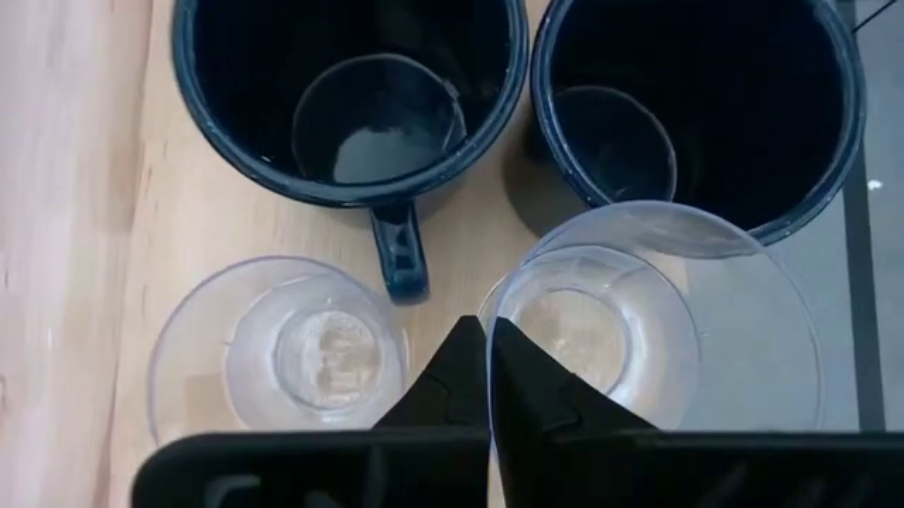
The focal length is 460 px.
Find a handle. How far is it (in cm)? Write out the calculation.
Location: (393, 219)
Edge pixels: (380, 258), (421, 250)
Apparent span = sqrt((421 - 380)^2 + (258 - 250)^2) = 42 px
Real span: about 1.4 cm
Distance from the camera = focal length * real span / apparent span = 460 * 1.4 / 42 = 15.3 cm
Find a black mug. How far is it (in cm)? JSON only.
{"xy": [739, 69], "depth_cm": 16.8}
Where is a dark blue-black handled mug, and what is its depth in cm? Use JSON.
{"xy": [349, 93], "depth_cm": 21.9}
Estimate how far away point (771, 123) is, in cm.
16.1
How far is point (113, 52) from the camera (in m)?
0.361
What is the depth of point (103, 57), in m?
0.360
